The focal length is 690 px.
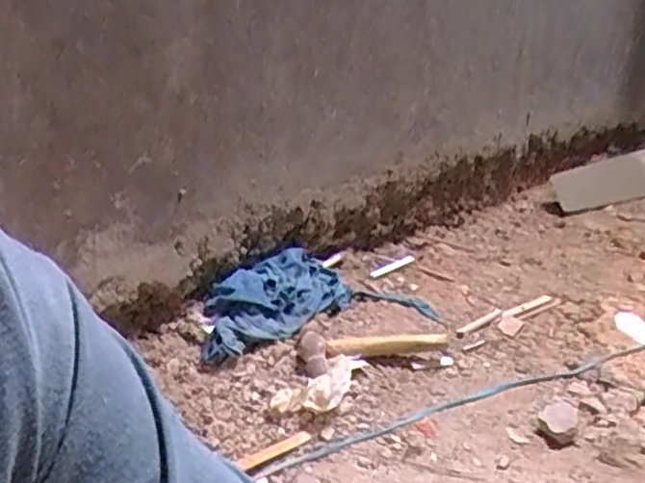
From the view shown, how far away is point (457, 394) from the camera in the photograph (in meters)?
1.121

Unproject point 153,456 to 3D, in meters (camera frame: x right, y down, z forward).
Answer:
(-0.060, 0.076, 0.243)

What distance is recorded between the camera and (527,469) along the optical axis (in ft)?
3.153

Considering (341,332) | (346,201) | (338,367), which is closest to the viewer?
(338,367)

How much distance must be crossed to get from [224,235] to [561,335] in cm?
69.1

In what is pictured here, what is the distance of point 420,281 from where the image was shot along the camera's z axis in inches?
61.23

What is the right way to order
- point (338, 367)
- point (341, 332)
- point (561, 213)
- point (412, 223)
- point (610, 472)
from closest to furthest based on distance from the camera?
point (610, 472), point (338, 367), point (341, 332), point (412, 223), point (561, 213)

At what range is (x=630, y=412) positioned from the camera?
1.105m

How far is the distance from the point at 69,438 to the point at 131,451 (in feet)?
0.075

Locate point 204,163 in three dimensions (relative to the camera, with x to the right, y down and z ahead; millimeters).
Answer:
(-206, -137, 1201)

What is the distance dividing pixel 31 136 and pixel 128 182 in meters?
0.200

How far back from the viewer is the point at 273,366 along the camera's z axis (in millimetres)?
1124

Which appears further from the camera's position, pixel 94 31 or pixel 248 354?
pixel 248 354

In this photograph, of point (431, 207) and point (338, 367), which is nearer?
point (338, 367)

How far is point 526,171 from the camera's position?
2.085 meters

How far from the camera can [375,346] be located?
117.5cm

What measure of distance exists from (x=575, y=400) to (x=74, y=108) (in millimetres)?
913

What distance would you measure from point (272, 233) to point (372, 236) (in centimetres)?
35.7

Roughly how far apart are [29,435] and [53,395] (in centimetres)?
1.4

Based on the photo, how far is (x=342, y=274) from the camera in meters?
1.459

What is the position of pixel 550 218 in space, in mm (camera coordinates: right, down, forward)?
(693, -69, 2095)

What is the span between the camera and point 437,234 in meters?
1.770

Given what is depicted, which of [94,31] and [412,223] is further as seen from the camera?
[412,223]
